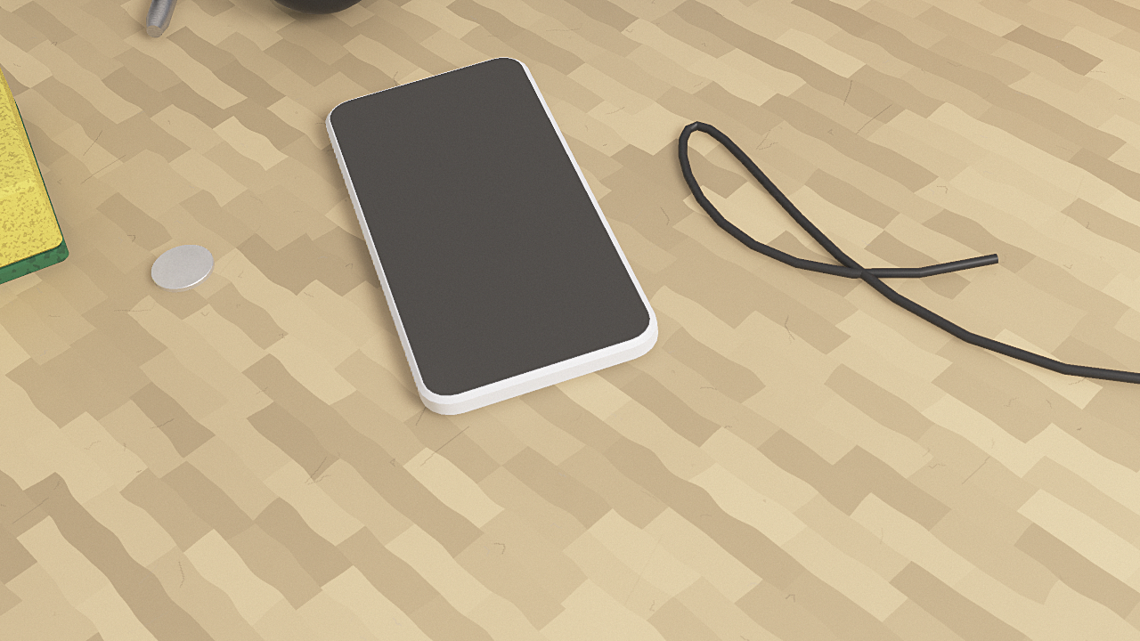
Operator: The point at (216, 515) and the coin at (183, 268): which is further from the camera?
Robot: The coin at (183, 268)
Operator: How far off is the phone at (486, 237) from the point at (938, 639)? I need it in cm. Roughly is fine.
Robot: 20 cm
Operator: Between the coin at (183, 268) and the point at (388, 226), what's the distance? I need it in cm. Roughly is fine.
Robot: 7 cm
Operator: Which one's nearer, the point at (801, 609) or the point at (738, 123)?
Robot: The point at (801, 609)
